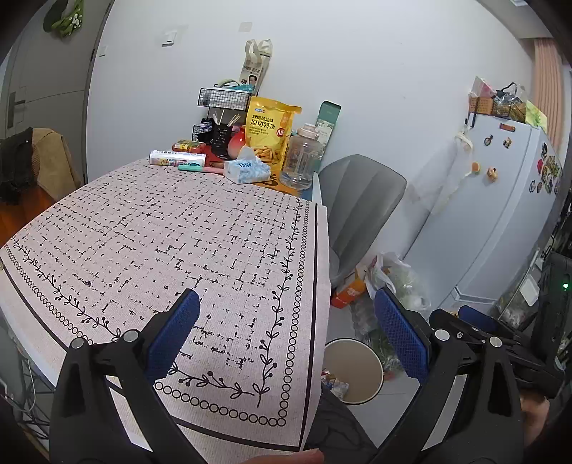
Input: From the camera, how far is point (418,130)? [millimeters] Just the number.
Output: 933
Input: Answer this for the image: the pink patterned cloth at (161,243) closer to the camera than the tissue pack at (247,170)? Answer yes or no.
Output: Yes.
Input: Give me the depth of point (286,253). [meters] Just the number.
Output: 0.440
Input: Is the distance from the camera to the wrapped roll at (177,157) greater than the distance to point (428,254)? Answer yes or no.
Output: No.
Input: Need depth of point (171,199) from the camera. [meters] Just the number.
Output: 0.491
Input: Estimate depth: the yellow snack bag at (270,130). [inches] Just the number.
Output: 30.8
